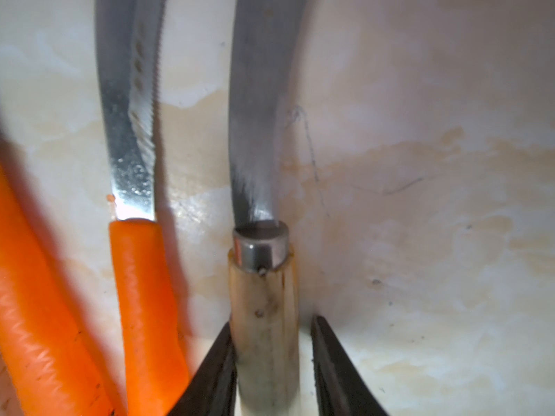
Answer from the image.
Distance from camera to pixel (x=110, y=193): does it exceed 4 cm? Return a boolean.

True

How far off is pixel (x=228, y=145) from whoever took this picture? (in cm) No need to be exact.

Around 7 cm.

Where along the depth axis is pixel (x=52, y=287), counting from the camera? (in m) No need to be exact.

I'd estimate 0.08 m.

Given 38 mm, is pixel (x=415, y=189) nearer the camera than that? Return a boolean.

False

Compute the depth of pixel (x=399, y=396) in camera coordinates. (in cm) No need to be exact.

The depth is 11 cm.

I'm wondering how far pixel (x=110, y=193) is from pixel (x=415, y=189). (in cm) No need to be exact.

It's about 10 cm.

